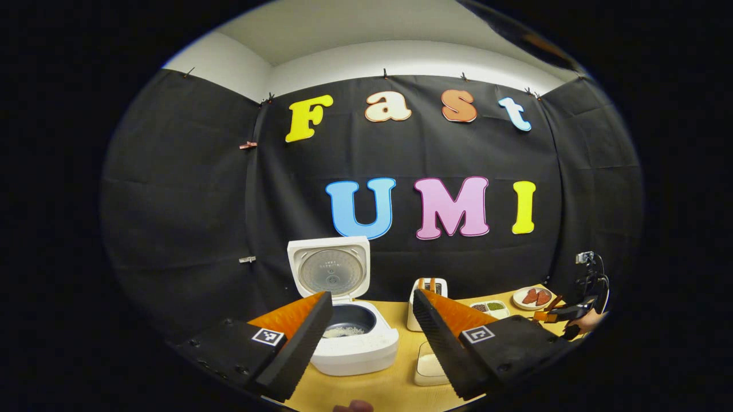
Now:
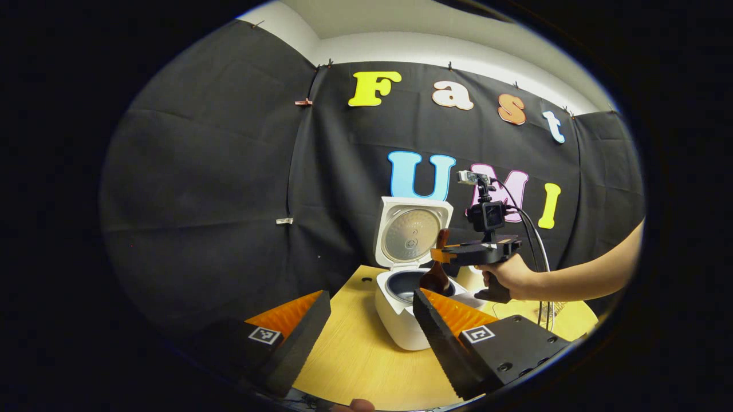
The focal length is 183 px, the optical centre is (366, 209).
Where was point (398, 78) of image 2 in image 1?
[330, 101]
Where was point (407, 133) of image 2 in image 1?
[343, 161]
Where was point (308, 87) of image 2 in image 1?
[252, 127]
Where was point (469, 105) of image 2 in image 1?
[407, 114]
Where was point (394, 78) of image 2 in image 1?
[325, 102]
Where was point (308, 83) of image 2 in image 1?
[251, 123]
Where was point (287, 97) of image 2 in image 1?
[232, 143]
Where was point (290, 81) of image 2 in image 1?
[232, 126]
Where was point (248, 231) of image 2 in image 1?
[216, 271]
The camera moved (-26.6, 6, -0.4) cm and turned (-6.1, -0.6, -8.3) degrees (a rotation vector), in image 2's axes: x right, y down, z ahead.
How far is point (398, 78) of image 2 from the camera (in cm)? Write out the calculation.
Same point in image 1: (330, 101)
Lens distortion: too large to triangulate
Depth: about 77.5 cm
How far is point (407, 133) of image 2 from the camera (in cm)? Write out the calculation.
Same point in image 1: (343, 161)
Lens distortion: too large to triangulate
Depth: about 81.8 cm
